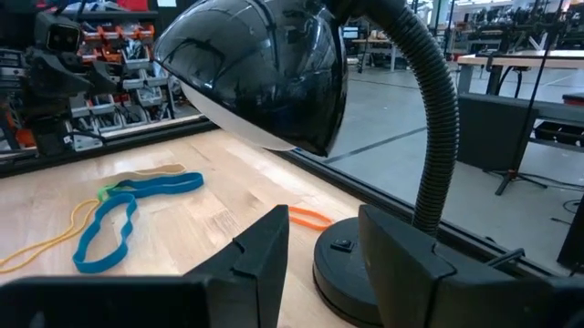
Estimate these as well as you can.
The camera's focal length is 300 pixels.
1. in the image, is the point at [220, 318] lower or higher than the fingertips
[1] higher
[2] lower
2
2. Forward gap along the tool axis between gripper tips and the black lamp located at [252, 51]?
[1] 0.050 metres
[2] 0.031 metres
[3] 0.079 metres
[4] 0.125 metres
3
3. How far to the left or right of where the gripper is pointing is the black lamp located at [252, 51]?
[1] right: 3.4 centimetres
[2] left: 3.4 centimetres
2
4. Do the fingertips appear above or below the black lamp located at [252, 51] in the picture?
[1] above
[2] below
2
